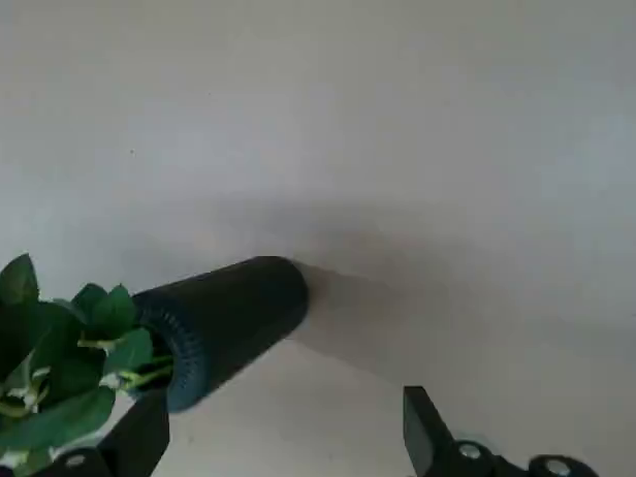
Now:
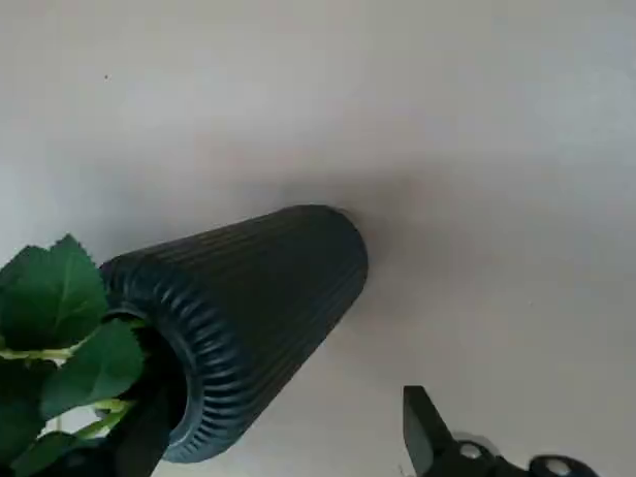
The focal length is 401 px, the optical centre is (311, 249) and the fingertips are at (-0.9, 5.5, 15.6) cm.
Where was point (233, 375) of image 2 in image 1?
[201, 363]
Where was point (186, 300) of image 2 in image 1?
[177, 318]
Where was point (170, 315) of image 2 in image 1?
[168, 326]
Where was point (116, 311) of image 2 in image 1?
[138, 323]
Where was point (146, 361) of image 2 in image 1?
[154, 352]
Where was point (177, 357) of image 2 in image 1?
[170, 350]
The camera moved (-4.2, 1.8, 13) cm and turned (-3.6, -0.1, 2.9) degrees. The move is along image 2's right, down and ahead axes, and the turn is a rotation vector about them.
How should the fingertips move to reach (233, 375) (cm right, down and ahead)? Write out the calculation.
Same point in image 1: (201, 363)
Lens distortion: small
Corrected for the turn = (201, 363) rotated by (3.6, 0.1, -2.9) degrees = (209, 341)
Parallax in y = 341 - 375 = -34 px
Pixels from centre = 341 - 249 = 92 px
Depth = (focal length · move down - pixels from centre · move ahead) / parallax = (401 · 1.8 - 92 · 13) / (-34) = (721.8 - 1196) / (-34) = -474.2 / (-34) = 13.9 cm
Right of the camera = (x - centre x) · depth / focal length = (233 - 311) · 13.9 / 401 = -2.7 cm
Down from the camera = (y - centre y) · depth / focal length = (375 - 249) · 13.9 / 401 = 4.4 cm
From the fingertips = (right, down, depth) - fingertips = (-2.7, 4.4, 13.9) - (-0.9, 5.5, 15.6) = (-1.8, -1.1, -1.7) cm
Between the fingers? maybe
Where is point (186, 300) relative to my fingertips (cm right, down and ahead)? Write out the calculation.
Same point in image 1: (177, 318)
Lens distortion: small
Corrected for the turn = (177, 318) rotated by (3.6, 0.1, -2.9) degrees = (182, 299)
Parallax in x = 182 - 186 = -4 px, too small to triangulate
Depth by eye ≈ 14.5 cm
Right of the camera = (x - centre x) · depth / focal length = (186 - 311) · 14.5 / 401 = -4.5 cm
Down from the camera = (y - centre y) · depth / focal length = (300 - 249) · 14.5 / 401 = 1.8 cm
From the fingertips = (right, down, depth) - fingertips = (-4.5, 1.8, 14.5) - (-0.9, 5.5, 15.6) = (-3.6, -3.7, -1.1) cm
Between the fingers? no
